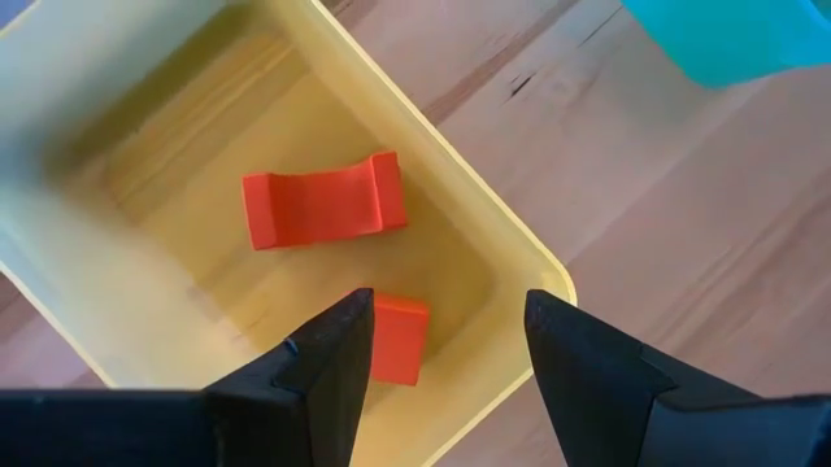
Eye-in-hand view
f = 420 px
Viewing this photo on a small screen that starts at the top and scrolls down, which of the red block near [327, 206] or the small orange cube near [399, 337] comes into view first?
the red block
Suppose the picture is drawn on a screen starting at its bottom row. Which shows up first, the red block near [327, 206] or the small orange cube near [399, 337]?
the small orange cube
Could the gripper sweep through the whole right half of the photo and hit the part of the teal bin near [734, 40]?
yes
